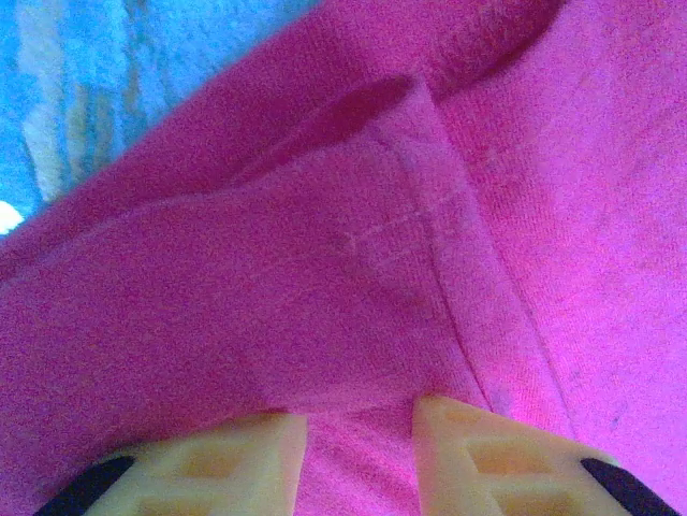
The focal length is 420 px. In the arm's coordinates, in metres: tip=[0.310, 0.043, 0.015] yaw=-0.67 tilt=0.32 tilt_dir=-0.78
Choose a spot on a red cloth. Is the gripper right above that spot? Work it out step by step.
Red cloth: at (464, 231)
Spot straight below the gripper: (354, 417)
Error right in the image ≈ 0.023 m
Error up in the image ≈ 0.041 m
Image right, in the arm's axes = (cos(yaw), sin(yaw)) = (cos(-0.67), sin(-0.67)) = (0.784, -0.621)
Image up, in the arm's axes = (-sin(yaw), cos(yaw)) = (0.621, 0.784)
Move = error right × image right + error up × image up = 0.023 × (0.784, -0.621) + 0.041 × (0.621, 0.784) = (0.043, 0.018) m
New position = tip + move = (0.310, 0.043) + (0.043, 0.018) = (0.353, 0.061) m
Distance to move = √(0.043² + 0.018²) = 0.047 m
Lined up (within 0.02 m)? 0.047 ≥ 0.02, so no
